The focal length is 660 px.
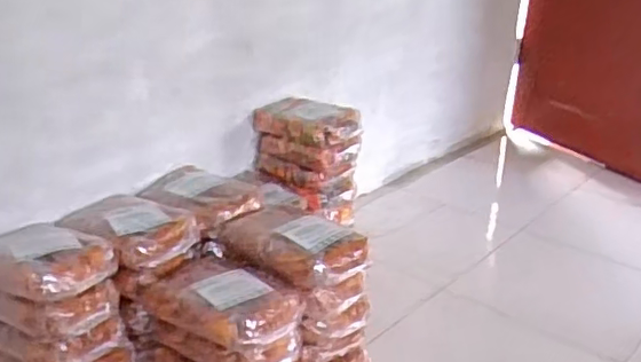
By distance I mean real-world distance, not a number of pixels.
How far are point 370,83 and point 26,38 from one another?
99.8 centimetres

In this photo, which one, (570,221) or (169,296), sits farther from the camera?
(570,221)

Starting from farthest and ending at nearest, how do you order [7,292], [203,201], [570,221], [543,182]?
[543,182] > [570,221] > [203,201] > [7,292]

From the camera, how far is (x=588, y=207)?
6.247 ft

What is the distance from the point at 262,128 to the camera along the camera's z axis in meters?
1.511

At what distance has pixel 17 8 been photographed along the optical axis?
99.8cm

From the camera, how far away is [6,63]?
1.012m

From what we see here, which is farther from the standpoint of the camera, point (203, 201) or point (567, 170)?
point (567, 170)

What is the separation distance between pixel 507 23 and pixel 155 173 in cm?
158.1

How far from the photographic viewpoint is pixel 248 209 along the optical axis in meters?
1.226

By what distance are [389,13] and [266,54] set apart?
468 mm

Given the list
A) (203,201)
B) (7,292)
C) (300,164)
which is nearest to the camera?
(7,292)

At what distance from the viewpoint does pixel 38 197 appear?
3.628 ft

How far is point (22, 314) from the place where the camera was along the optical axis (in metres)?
1.001

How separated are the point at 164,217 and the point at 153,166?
189mm

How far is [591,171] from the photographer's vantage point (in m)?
2.088

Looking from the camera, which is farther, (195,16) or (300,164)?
(300,164)

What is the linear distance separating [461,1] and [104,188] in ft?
4.409

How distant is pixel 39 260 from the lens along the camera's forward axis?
0.966m

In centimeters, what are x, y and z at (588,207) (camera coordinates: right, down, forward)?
(77.1, 7.7, 190.4)

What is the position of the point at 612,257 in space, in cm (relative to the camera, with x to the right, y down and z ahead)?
(76.4, 19.9, 173.2)

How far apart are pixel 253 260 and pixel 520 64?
5.447 feet

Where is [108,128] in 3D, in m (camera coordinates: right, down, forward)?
(-0.382, -0.094, 1.193)
